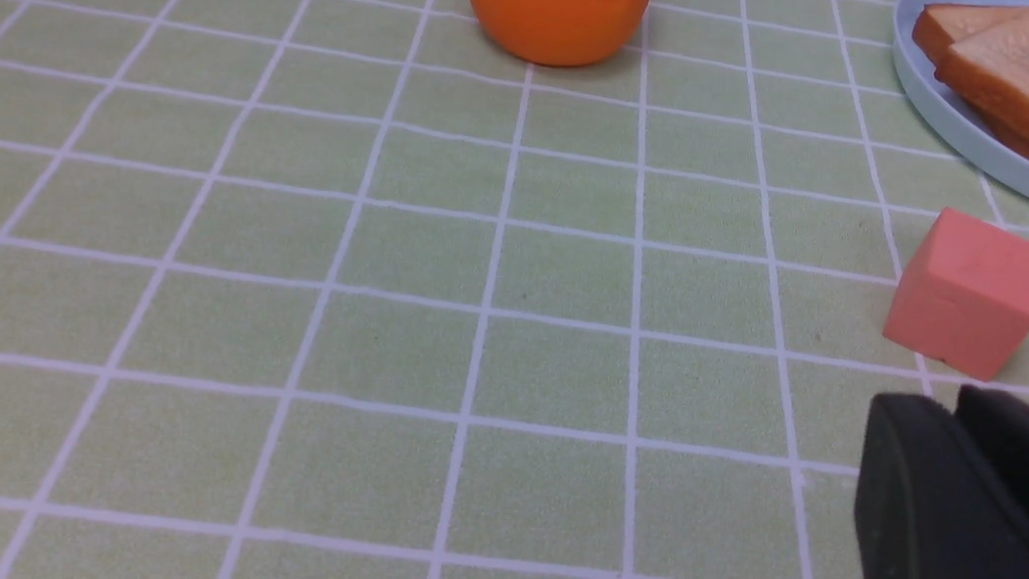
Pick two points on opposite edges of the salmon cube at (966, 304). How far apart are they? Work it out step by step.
True span ≈ 4.7 cm
Opposite edges: (942, 360), (1000, 229)
Span in the image = √((1000 − 942)² + (360 − 229)²) = 143 px
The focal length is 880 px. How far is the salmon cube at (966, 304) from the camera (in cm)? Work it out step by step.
Distance from the camera = focal length × true span / span in the image = 880 × 4.7 / 143 = 28.9 cm
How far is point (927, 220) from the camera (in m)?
0.34
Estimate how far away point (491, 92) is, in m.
0.35
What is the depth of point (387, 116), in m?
0.33
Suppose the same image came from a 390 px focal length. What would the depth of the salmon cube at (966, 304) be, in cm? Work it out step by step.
Distance from the camera = focal length × true span / span in the image = 390 × 4.7 / 143 = 12.8 cm
